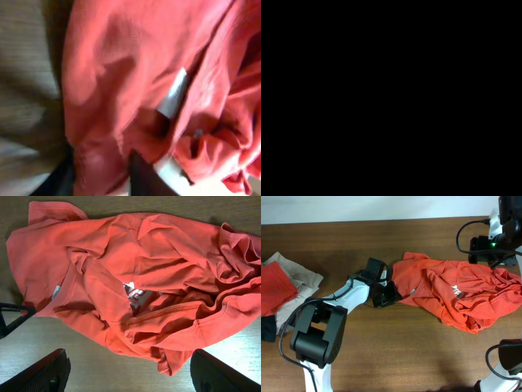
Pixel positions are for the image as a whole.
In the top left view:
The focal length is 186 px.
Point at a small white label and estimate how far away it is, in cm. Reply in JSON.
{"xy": [172, 93], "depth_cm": 11.6}
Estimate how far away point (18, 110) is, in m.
0.070
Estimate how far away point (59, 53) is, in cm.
7.0
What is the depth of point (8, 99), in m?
0.066
